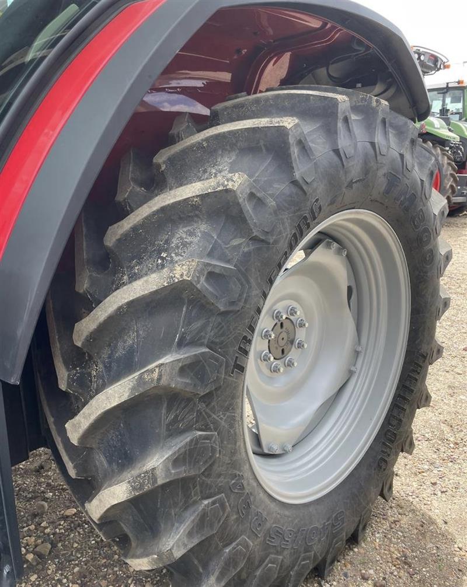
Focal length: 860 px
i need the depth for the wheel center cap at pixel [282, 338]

approximately 2.601 m

